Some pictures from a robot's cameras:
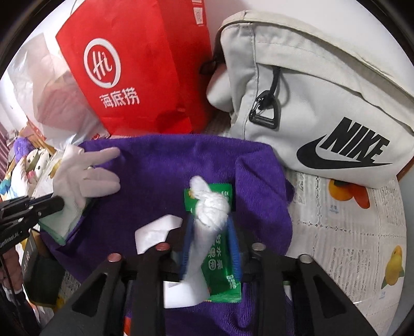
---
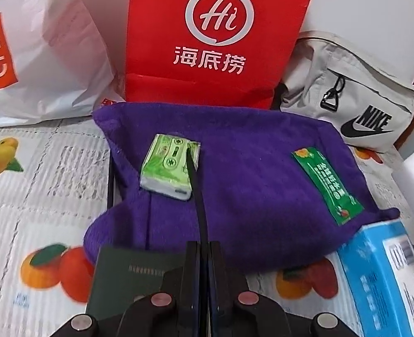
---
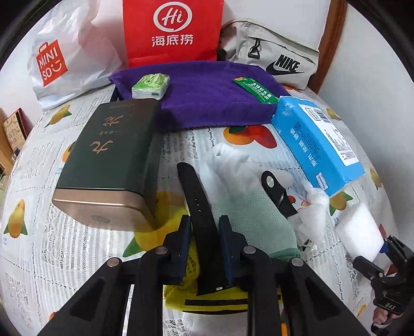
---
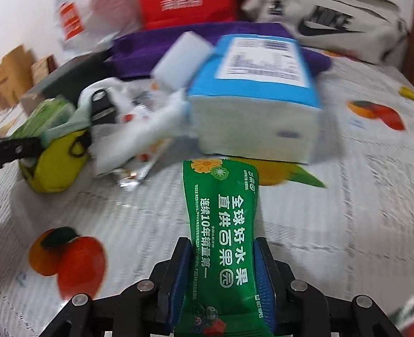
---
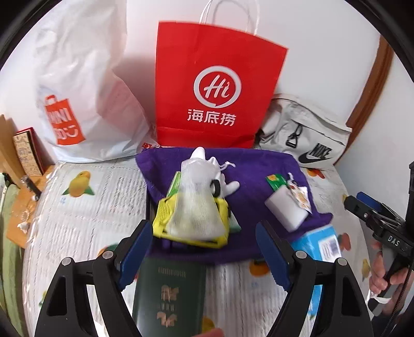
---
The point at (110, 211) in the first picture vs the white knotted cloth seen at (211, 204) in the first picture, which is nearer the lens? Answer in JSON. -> {"estimate": "white knotted cloth seen at (211, 204) in the first picture"}
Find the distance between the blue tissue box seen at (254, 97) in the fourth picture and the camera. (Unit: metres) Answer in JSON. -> {"estimate_m": 0.13}
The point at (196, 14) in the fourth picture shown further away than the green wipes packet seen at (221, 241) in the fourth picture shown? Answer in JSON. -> {"estimate": true}
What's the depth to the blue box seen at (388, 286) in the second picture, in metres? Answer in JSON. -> {"estimate_m": 0.18}
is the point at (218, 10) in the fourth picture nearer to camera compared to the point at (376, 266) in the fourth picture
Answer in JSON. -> {"estimate": false}
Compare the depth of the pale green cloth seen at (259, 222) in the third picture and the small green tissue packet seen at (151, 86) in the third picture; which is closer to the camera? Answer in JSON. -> {"estimate": "pale green cloth"}
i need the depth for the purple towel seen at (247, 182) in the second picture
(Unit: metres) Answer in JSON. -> {"estimate_m": 0.31}
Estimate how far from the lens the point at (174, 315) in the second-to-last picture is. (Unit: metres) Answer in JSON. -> {"estimate_m": 0.06}
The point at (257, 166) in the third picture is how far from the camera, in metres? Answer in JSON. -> {"estimate_m": 0.14}
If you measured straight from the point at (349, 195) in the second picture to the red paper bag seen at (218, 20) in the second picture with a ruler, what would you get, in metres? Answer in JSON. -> {"estimate_m": 0.29}
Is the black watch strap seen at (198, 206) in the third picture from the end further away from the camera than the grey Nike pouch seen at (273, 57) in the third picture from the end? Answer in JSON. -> {"estimate": false}
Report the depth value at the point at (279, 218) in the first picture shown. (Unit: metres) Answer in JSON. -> {"estimate_m": 0.13}
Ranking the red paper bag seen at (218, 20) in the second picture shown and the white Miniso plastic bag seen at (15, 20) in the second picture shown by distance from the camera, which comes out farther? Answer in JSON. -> {"estimate": "red paper bag"}
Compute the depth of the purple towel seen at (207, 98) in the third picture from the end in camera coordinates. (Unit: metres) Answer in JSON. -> {"estimate_m": 0.26}
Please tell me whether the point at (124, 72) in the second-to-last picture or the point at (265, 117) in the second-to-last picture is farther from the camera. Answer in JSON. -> {"estimate": "point at (124, 72) in the second-to-last picture"}
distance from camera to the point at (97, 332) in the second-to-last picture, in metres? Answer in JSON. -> {"estimate_m": 0.06}
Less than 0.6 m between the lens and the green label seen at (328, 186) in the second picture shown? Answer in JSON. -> {"estimate": true}
